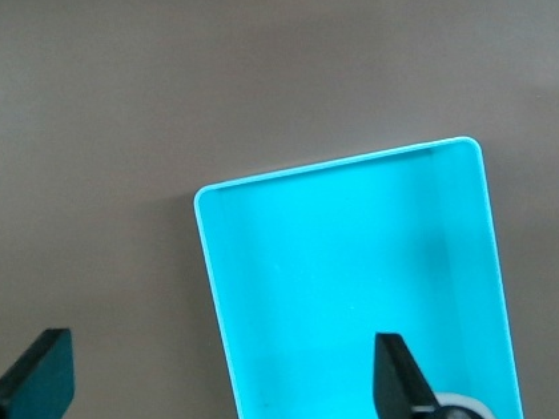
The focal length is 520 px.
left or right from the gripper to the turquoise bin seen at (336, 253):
right
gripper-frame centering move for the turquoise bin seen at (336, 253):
right by 9.0 centimetres; down by 8.1 centimetres
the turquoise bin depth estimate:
52.5 centimetres
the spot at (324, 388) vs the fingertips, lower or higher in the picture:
lower
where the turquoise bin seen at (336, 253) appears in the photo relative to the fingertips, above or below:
above
